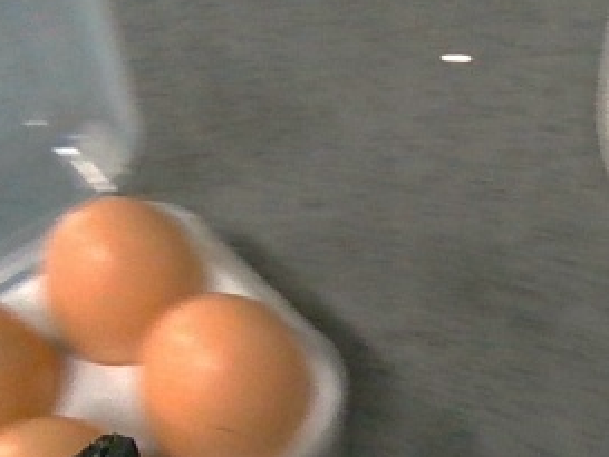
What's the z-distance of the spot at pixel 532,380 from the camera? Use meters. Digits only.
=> 0.261
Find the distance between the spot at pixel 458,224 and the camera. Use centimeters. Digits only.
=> 30.6
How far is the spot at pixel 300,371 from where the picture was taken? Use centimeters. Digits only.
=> 21.9
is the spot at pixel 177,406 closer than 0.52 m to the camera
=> yes
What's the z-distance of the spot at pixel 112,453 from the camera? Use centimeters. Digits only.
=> 9.7
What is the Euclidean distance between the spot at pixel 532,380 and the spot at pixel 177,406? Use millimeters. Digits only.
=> 110
